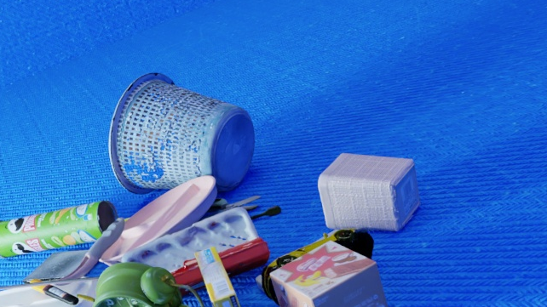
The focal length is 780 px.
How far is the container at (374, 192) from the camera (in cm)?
110.7
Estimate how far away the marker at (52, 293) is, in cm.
116.9
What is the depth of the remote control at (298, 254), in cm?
105.7
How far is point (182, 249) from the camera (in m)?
1.06
